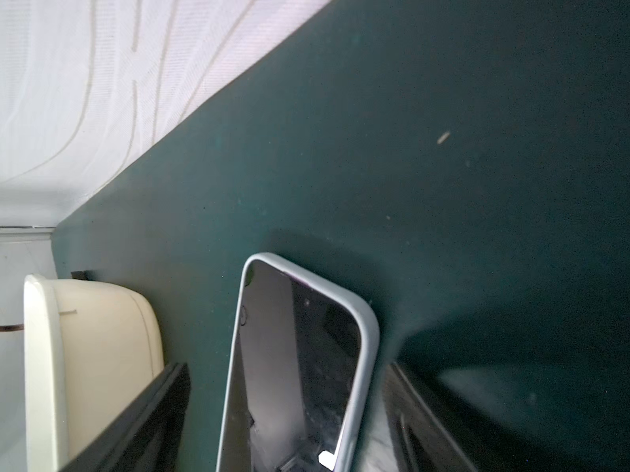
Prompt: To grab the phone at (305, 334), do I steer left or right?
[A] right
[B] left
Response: A

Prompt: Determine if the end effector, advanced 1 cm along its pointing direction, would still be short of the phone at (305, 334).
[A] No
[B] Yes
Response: B

